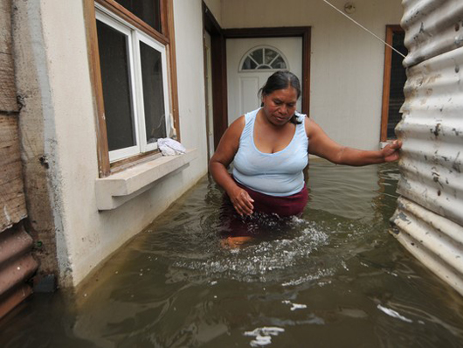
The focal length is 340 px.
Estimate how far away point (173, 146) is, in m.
3.270
